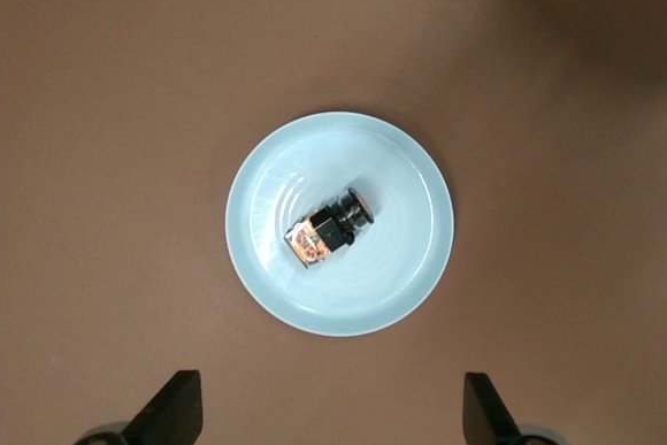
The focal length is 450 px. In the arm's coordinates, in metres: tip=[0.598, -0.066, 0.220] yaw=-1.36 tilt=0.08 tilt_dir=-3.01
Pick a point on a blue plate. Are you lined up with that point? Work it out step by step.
Blue plate: pixel (374, 281)
Going straight down, the gripper lands at: (350, 257)
Gap right in the image ≈ 0.019 m
Gap up in the image ≈ -0.020 m
Image right, in the arm's axes = (cos(yaw), sin(yaw)) = (cos(-1.36), sin(-1.36)) = (0.209, -0.978)
Image up, in the arm's axes = (-sin(yaw), cos(yaw)) = (0.978, 0.209)
Move = gap right × image right + gap up × image up = 0.019 × (0.209, -0.978) + (-0.020) × (0.978, 0.209) = (-0.016, -0.023) m
New position = tip + move = (0.598, -0.066) + (-0.016, -0.023) = (0.582, -0.089) m
Length of the move = √((-0.016)² + (-0.023)²) = 0.028 m
Lined up (within 0.02 m)? 0.028 ≥ 0.02, so no
